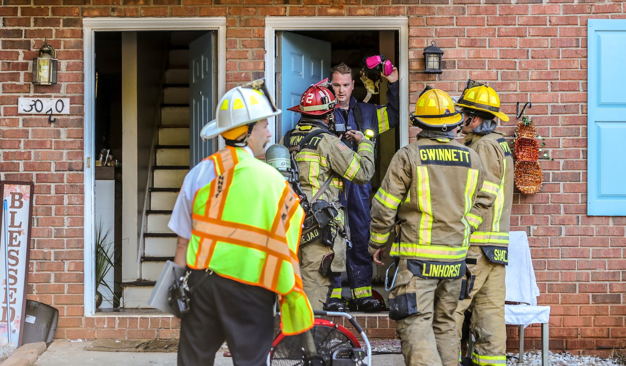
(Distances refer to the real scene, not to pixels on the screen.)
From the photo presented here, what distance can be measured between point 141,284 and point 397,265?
5414 millimetres

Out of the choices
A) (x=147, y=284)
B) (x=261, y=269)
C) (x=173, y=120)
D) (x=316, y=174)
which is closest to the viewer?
(x=261, y=269)

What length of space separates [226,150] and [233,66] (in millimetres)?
5157

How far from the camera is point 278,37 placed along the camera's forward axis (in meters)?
10.9

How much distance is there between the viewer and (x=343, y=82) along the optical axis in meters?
11.6

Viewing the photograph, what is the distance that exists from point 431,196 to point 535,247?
3.16 meters

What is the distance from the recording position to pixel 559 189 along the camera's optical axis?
10492 millimetres

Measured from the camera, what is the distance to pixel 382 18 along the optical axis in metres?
10.5

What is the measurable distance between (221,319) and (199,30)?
589cm

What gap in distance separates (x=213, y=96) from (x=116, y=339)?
2356 mm

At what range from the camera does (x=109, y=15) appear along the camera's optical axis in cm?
1060

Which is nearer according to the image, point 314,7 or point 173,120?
point 314,7

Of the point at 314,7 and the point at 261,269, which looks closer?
the point at 261,269

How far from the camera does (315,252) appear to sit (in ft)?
30.6

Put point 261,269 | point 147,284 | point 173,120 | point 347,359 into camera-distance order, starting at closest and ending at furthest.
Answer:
point 261,269, point 347,359, point 147,284, point 173,120

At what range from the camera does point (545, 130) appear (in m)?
10.5

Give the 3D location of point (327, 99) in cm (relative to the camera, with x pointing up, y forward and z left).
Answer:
(68, 971, -12)

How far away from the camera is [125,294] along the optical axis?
12812 millimetres

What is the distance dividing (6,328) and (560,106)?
5.14m

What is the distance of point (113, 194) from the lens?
13.7 metres

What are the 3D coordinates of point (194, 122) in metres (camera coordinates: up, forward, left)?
(0.61, 12.12, 1.21)

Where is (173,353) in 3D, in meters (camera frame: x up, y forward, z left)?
(-1.43, 10.04, 1.17)

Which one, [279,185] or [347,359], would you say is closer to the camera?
[279,185]
